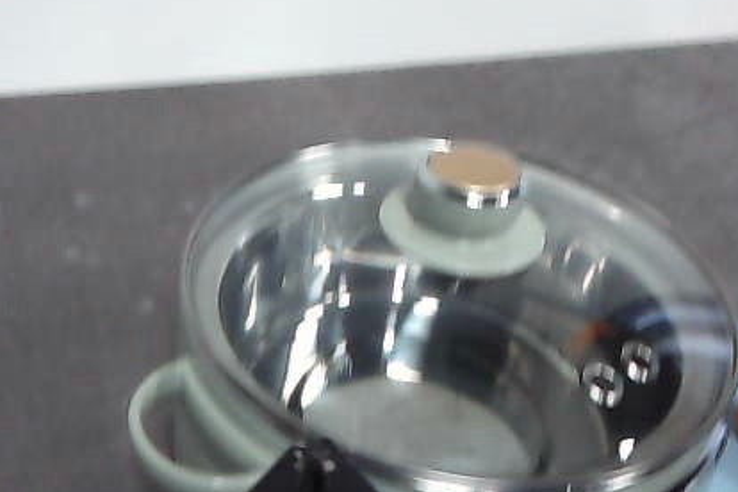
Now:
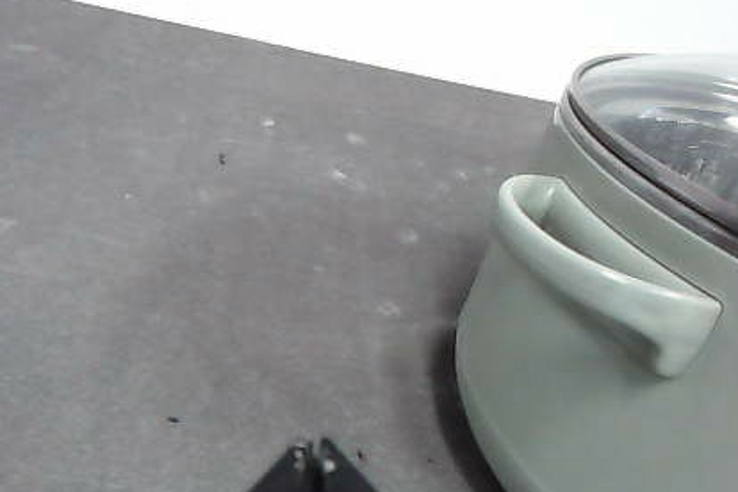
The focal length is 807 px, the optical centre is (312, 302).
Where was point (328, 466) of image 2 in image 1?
on the gripper
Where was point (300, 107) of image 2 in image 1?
[24, 178]
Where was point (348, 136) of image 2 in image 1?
[76, 198]
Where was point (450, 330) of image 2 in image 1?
hidden
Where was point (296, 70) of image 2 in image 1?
[14, 126]
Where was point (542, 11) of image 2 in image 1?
out of view
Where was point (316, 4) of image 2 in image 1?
[14, 48]
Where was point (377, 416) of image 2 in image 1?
out of view
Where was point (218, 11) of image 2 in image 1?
out of view
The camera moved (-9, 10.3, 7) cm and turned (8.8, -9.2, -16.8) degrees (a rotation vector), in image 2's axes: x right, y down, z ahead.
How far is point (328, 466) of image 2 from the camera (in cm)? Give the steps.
Match in image 1: it moves with the camera, so can't triangulate
Estimated depth ≈ 11.8 cm
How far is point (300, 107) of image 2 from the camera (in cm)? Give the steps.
Match in image 1: (24, 178)
Lens distortion: small
With the camera's turn undone = (24, 178) rotated by (-8.8, 9.2, 16.8) degrees = (193, 249)
Shift in y = 249 - 107 = 142 px
Pixels from centre = 249 - 302 = -53 px
Depth = (focal length · move down - pixels from centre · move ahead) / shift = (807 · 10.3 - (-53) · 7) / 142 = (8312.1 - (-371)) / 142 = 8683.1 / 142 = 61.1 cm
